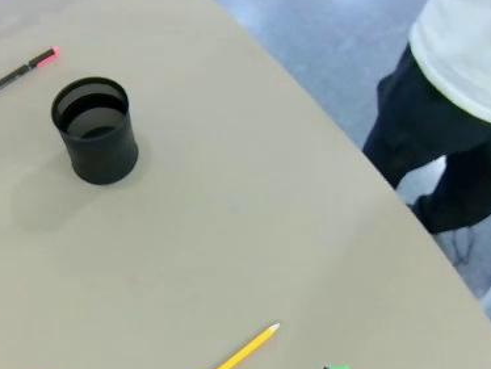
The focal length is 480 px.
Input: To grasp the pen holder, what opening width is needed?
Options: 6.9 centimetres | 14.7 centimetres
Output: 6.9 centimetres
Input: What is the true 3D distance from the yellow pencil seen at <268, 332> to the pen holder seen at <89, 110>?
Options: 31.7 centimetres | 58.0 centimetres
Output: 31.7 centimetres
